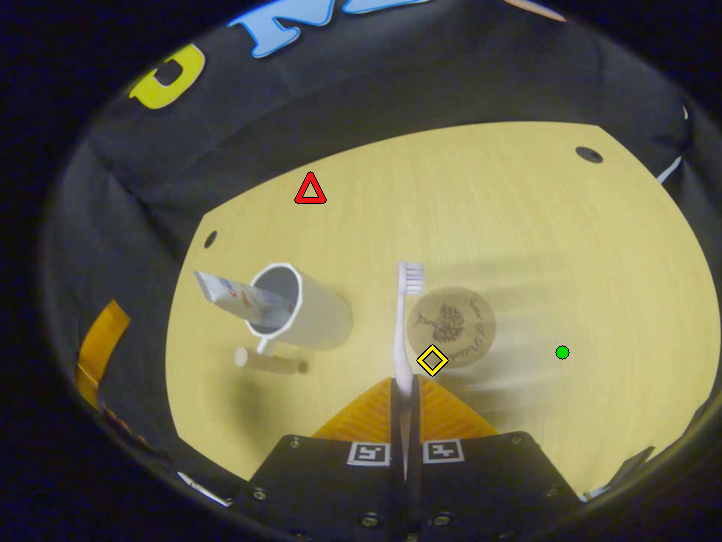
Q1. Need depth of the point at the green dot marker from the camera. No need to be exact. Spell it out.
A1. fifteen centimetres

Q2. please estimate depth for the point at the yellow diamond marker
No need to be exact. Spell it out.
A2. twenty centimetres

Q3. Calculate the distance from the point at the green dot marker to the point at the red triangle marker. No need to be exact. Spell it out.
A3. forty-two centimetres

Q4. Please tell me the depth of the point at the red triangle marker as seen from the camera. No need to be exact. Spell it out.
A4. thirty-nine centimetres

